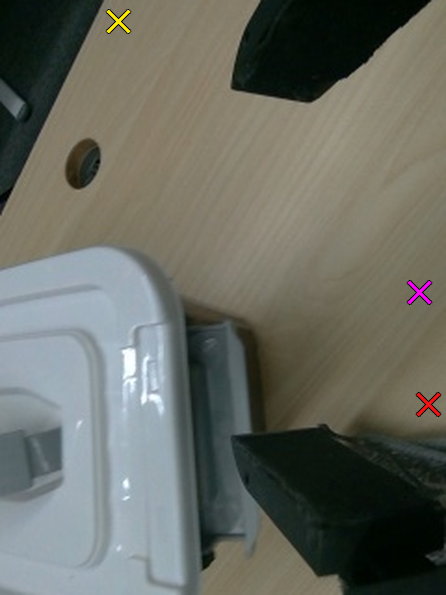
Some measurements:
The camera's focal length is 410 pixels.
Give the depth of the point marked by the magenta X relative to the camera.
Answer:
Around 231 mm
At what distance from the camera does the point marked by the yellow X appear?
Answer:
Around 380 mm
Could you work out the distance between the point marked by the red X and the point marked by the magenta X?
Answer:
Around 63 mm
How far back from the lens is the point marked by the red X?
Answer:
Around 223 mm
